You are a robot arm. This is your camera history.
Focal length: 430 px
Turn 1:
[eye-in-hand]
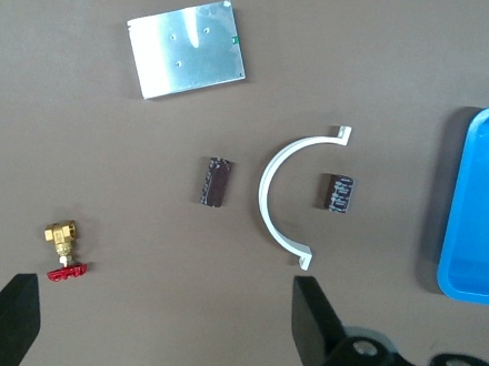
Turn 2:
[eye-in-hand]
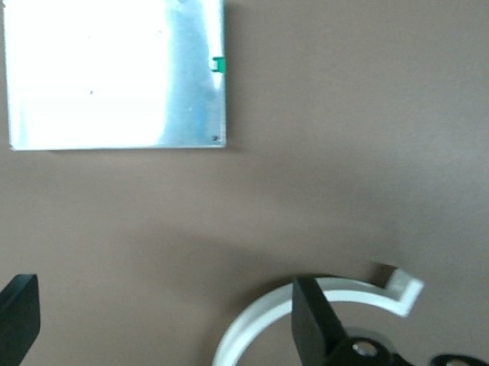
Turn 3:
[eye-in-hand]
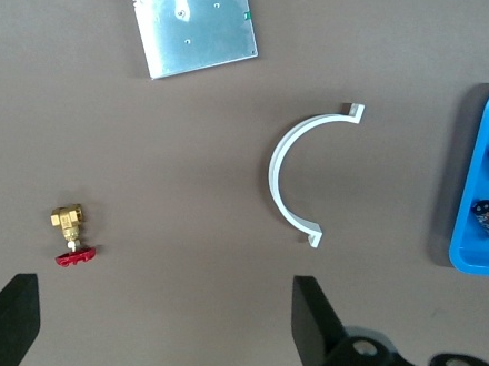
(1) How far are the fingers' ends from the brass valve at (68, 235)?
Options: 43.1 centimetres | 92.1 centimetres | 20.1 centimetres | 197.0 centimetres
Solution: 43.1 centimetres
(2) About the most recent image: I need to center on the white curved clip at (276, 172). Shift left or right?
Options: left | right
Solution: right
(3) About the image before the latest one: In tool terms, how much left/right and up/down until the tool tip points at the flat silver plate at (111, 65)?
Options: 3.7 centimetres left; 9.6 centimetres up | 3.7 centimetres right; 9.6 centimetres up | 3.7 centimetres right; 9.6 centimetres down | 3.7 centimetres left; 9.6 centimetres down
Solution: 3.7 centimetres left; 9.6 centimetres up
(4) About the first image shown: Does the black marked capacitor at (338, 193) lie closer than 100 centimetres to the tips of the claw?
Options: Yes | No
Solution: Yes
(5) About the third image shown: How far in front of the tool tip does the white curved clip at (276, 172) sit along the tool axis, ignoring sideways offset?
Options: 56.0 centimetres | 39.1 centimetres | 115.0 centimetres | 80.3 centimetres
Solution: 39.1 centimetres
